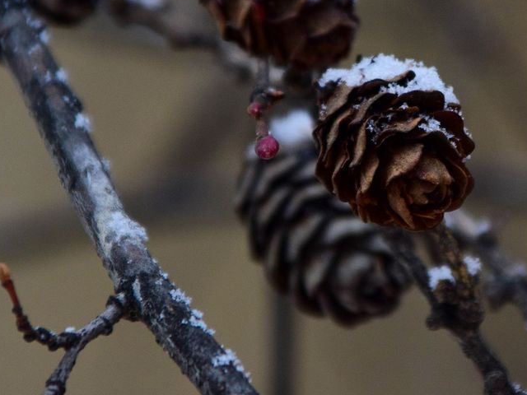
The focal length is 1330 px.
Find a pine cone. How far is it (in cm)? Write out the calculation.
Position in the image: (314, 238)
Opposite edges: (249, 155), (376, 316)
Size in the image = √((376 − 249)² + (316 − 155)²) = 205 px
True size ≈ 2.5 cm
Distance = focal length × true size / size in the image = 1330 × 2.5 / 205 = 16.2 cm
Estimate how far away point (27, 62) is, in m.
0.139
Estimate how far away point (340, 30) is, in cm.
14.6
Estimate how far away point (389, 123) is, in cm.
13.5
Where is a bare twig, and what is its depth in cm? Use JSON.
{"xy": [169, 22], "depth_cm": 17.0}
